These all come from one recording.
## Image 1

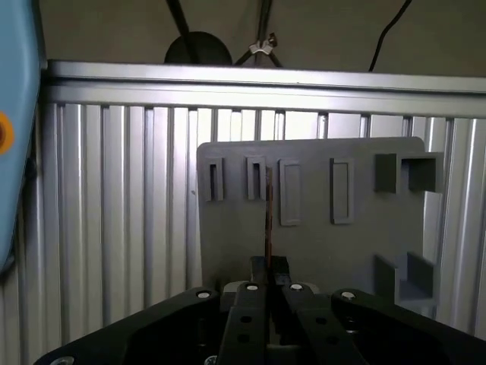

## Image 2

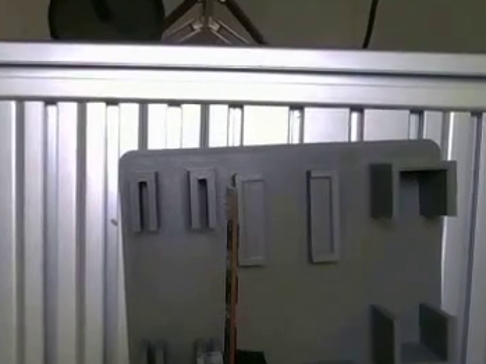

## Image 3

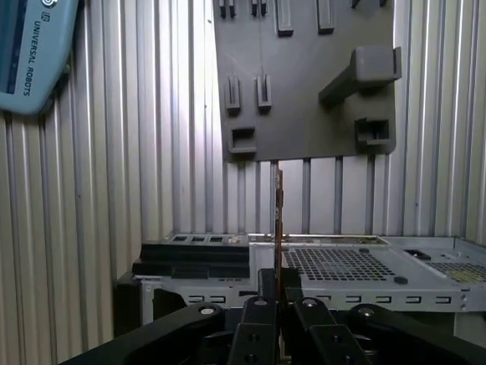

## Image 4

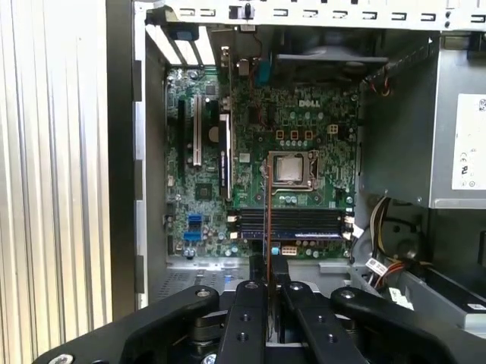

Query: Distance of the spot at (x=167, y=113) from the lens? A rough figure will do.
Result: 38 centimeters
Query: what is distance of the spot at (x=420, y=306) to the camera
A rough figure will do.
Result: 32 centimeters
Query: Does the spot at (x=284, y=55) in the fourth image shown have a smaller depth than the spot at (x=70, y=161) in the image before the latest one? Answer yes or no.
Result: yes
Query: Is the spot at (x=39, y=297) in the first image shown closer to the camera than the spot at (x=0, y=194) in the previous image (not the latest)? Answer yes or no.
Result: yes
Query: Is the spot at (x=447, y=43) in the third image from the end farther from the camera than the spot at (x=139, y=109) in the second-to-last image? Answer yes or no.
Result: yes
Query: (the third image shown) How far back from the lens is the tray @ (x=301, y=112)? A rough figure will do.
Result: 39 centimeters
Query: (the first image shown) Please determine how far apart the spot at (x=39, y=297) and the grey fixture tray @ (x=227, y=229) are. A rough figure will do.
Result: 19 centimeters
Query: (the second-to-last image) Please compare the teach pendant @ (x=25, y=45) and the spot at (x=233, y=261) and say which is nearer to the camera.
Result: the spot at (x=233, y=261)
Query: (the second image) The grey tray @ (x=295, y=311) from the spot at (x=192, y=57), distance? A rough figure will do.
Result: 18 centimeters
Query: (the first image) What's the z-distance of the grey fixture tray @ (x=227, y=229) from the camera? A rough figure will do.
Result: 27 centimeters
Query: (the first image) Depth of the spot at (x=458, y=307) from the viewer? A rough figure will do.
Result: 29 centimeters
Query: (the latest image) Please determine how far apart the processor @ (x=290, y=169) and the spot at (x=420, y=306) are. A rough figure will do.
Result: 21 centimeters
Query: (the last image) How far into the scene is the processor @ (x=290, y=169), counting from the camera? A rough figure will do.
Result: 38 centimeters
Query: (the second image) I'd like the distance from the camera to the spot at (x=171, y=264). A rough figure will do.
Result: 35 centimeters
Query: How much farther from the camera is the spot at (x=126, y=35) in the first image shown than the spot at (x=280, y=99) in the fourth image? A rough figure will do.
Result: 74 centimeters
